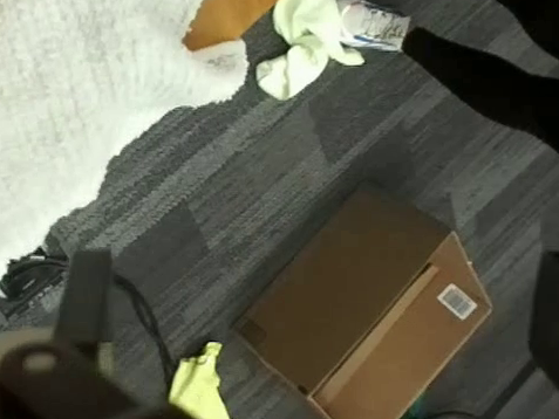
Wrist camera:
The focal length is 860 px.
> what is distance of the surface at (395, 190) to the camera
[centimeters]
216.7 cm
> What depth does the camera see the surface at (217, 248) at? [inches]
73.0 in
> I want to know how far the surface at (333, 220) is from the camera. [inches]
80.9 in
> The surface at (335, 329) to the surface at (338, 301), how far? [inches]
2.6 in
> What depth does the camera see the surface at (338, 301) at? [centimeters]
194.2 cm
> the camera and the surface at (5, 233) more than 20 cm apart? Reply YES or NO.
YES
